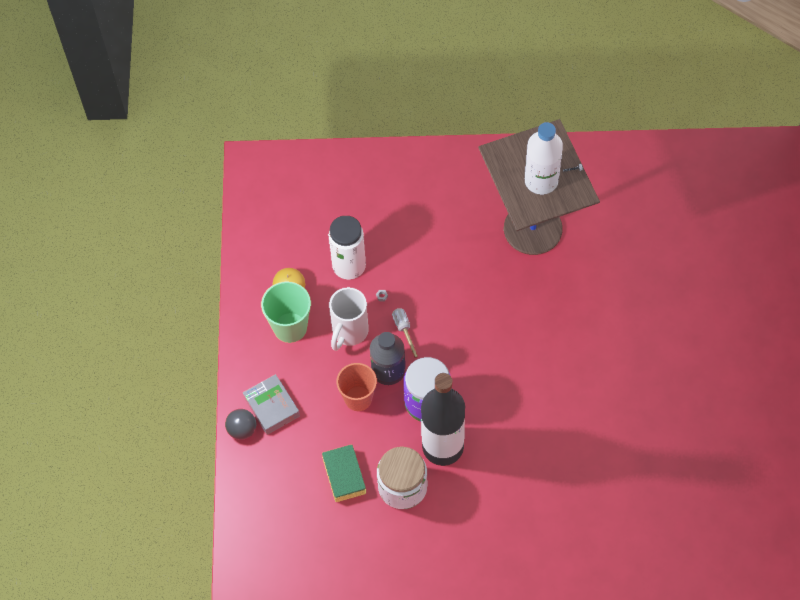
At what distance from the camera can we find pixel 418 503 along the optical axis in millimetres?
3131

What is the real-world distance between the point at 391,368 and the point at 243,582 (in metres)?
0.462

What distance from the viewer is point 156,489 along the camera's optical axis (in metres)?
3.904

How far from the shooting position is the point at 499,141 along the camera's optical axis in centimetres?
321.1

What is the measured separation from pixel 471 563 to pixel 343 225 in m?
0.655

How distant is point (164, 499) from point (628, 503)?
120.5 centimetres

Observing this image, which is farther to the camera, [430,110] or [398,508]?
[430,110]

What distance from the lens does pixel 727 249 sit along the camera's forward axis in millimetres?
3347

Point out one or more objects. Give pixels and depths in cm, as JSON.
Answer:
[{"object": "bottle", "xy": [387, 358], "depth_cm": 314.8}]

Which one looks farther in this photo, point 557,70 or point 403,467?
point 557,70

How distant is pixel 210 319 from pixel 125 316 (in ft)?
0.653

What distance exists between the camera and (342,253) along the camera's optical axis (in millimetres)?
3234

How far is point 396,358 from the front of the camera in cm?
315.4

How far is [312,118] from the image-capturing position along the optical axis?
4.315 metres

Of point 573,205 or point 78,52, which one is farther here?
point 78,52

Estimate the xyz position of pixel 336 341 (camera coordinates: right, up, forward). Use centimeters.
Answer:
(-11.6, -7.5, 319.5)

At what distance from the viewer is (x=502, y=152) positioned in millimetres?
3201

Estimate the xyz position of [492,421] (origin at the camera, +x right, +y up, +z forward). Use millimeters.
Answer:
(169, -222, 3204)
